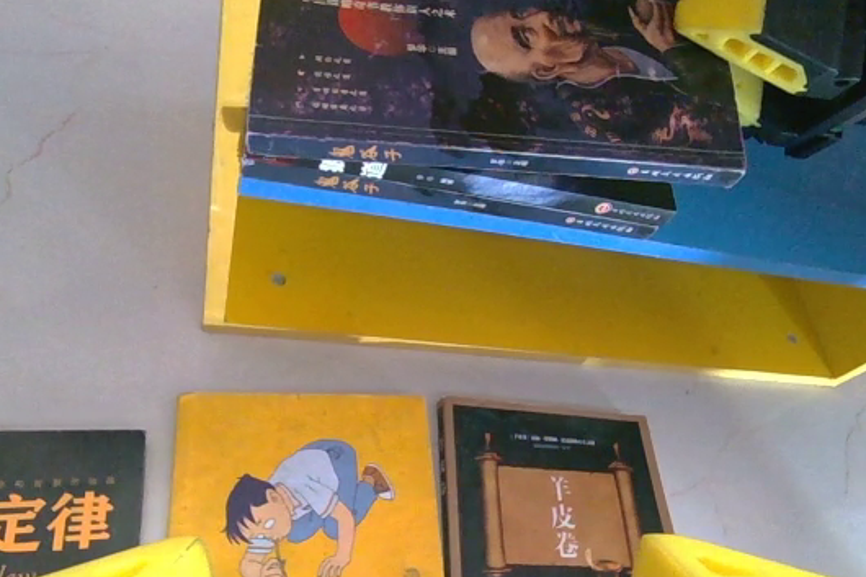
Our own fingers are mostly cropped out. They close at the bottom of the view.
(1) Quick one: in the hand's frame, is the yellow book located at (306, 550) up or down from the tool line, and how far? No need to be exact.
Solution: Down 18 centimetres.
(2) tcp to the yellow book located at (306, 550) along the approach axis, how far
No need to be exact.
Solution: Approx. 18 centimetres.
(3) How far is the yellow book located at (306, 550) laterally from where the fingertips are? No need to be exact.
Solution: Left 6 centimetres.
